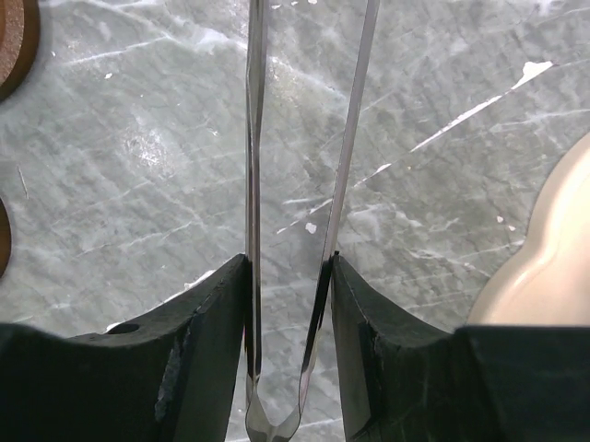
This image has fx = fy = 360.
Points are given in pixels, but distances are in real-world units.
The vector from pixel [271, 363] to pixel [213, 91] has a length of 17.4 centimeters.
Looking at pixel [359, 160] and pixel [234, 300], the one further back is pixel [359, 160].
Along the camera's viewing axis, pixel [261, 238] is 22.1 centimeters out.
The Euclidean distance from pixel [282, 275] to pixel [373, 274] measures 5.8 centimeters.
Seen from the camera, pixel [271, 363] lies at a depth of 23.9 centimeters.
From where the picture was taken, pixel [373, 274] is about 23.3 centimeters away.
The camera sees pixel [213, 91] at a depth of 20.3 centimeters.
